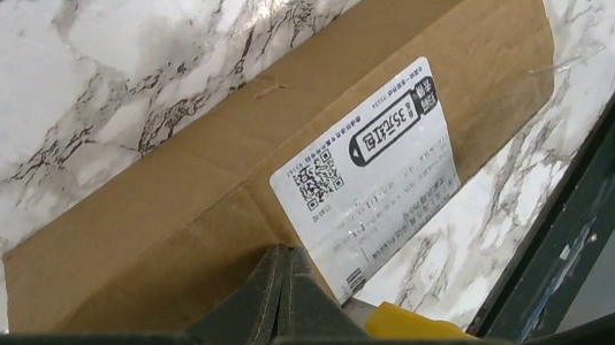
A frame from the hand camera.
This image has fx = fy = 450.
How far into the scene is the white label, counting from the camera, in m?
0.159 m
Is the box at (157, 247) inside 0.1 m of the manipulator's finger tips?
yep
left or right to line up w/ the white label?
right
